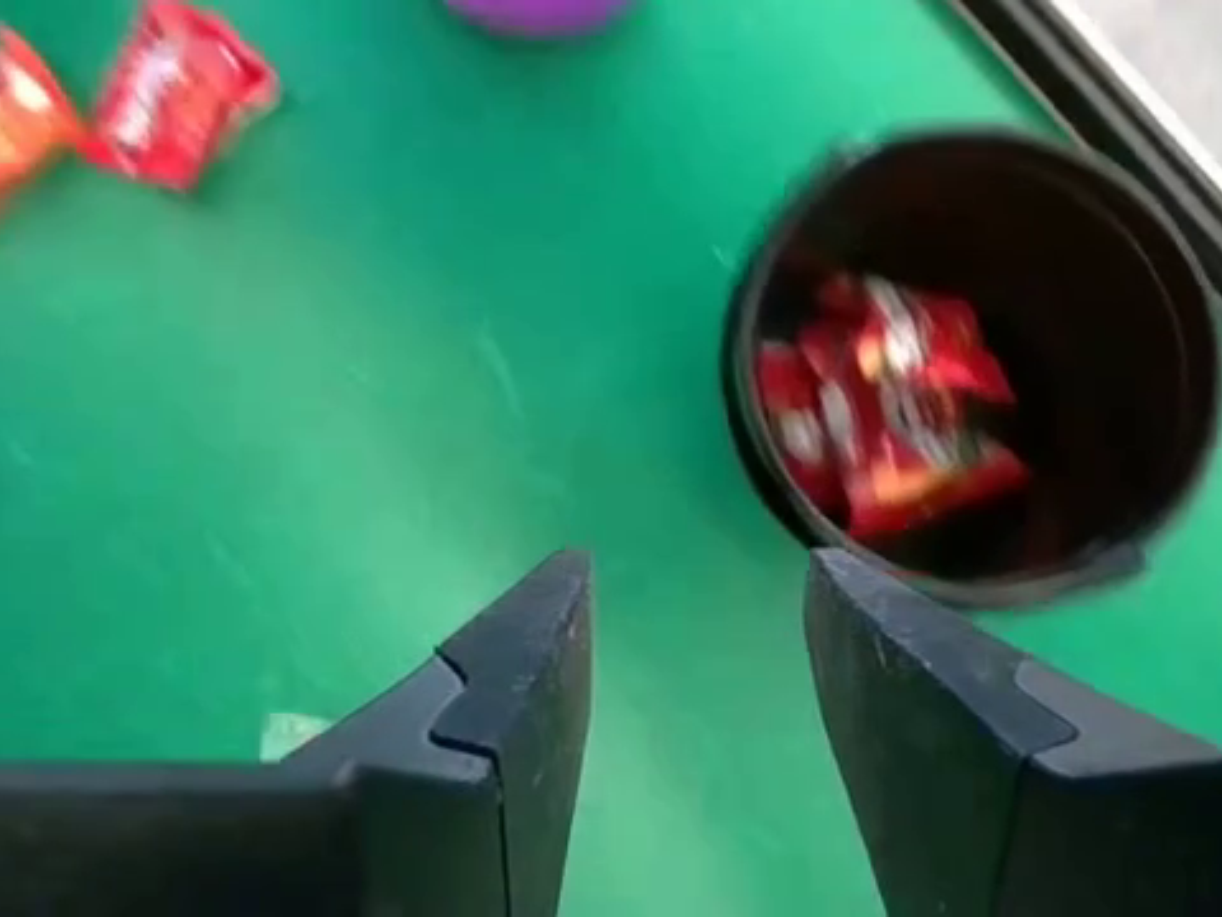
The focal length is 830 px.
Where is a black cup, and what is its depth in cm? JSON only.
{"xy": [994, 217], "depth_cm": 29.0}
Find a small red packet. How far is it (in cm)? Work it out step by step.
Location: (192, 85)
Edge pixels: (115, 69), (238, 130)
Size in the image = √((238 - 115)² + (130 - 69)²) = 137 px
Actual size ≈ 5.9 cm
Distance from the camera = focal length · actual size / size in the image = 830 · 5.9 / 137 = 35.7 cm
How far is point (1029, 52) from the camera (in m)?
0.374
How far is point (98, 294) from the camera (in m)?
0.355
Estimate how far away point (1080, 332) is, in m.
0.298
